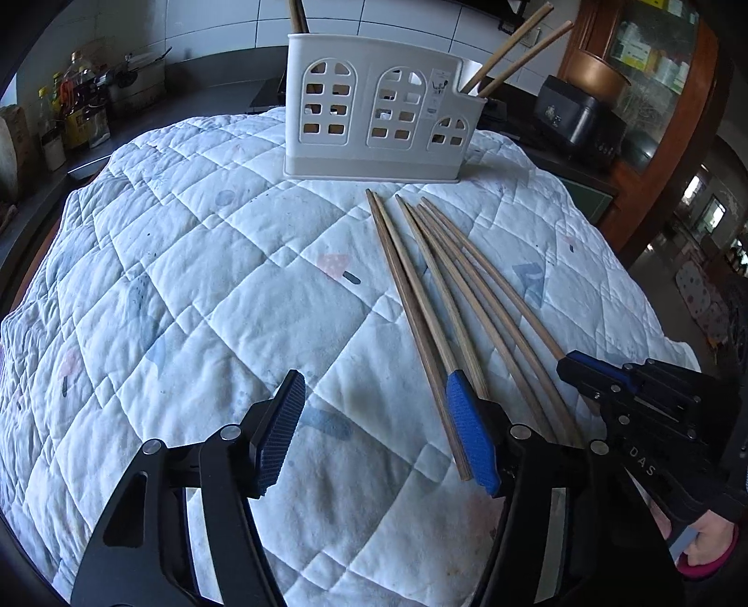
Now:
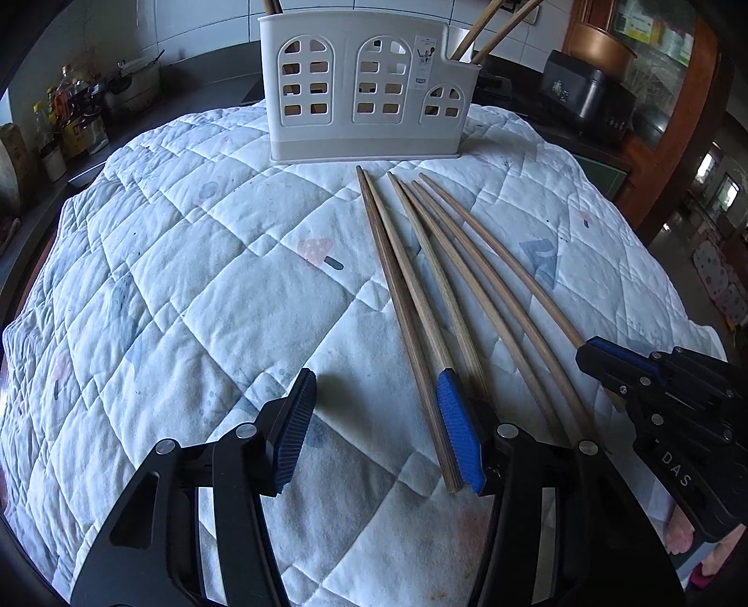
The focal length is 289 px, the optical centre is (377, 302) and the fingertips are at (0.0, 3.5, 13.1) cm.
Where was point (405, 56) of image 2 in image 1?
[420, 87]
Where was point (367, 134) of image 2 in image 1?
[377, 157]
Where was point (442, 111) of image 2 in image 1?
[448, 140]
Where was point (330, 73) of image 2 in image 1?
[351, 96]
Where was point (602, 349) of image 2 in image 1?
[579, 361]
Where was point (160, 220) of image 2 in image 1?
[176, 223]
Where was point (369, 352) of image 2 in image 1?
[387, 357]
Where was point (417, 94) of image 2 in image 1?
[427, 122]
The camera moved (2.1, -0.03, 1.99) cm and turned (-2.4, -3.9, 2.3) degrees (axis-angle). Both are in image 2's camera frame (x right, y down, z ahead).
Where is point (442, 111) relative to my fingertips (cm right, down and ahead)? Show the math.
Same point in image 1: (448, 140)
Lens distortion: too large to triangulate
Depth ≈ 21.9 cm
Right of the camera ≈ 6.0 cm
Down from the camera ≈ -17.5 cm
Offset = (right, down, depth) - fingertips = (6.0, -17.5, 21.9) - (0.0, 3.5, 13.1) = (6.0, -21.0, 8.8) cm
Would closing now pinch that exact spot? no
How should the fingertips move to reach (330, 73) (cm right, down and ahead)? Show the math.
Same point in image 1: (351, 96)
Lens distortion: too large to triangulate
Depth ≈ 17.0 cm
Right of the camera ≈ -3.6 cm
Down from the camera ≈ -17.8 cm
Offset = (right, down, depth) - fingertips = (-3.6, -17.8, 17.0) - (0.0, 3.5, 13.1) = (-3.6, -21.3, 3.9) cm
Would closing now pinch that exact spot? no
